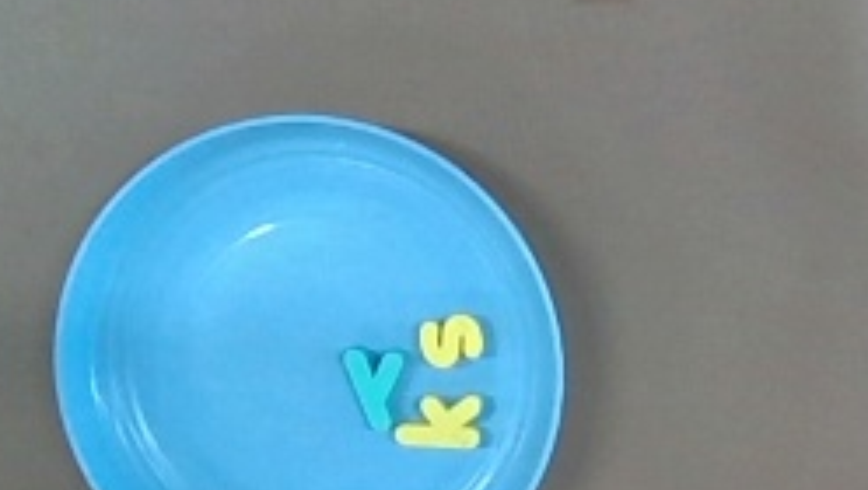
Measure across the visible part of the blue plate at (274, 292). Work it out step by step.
Real size: about 19.6 cm
Edge pixels: (57, 367), (561, 367)
Size in the image = 561 - 57 = 504 px
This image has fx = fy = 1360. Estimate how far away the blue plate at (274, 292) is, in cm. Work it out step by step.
Depth = focal length * real size / size in the image = 1360 * 19.6 / 504 = 52.9 cm
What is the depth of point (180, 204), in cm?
52.8
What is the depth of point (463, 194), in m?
0.52
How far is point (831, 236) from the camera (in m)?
0.54
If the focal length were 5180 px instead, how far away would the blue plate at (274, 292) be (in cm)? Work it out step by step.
Depth = focal length * real size / size in the image = 5180 * 19.6 / 504 = 201.4 cm
